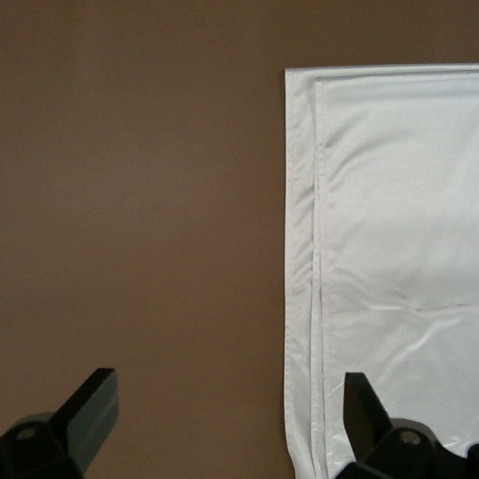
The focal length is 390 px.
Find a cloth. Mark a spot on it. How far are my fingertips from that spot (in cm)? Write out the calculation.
Where the fingertips would meet: pixel (231, 390), depth ≈ 16.4 cm
Cloth: pixel (428, 174), depth ≈ 58.1 cm
Forward = object depth - fingertip depth = 58.1 - 16.4 = 41.7 cm
Right of the fingertips ≈ 27.1 cm
Down from the fingertips ≈ -16.7 cm
Straight-line distance = √(forward² + right² + down²) = √(41.7² + 27.1² + (-16.7)²) = 52.5 cm
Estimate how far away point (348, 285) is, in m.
0.601
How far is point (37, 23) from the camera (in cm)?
56.8
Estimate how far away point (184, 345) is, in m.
0.617
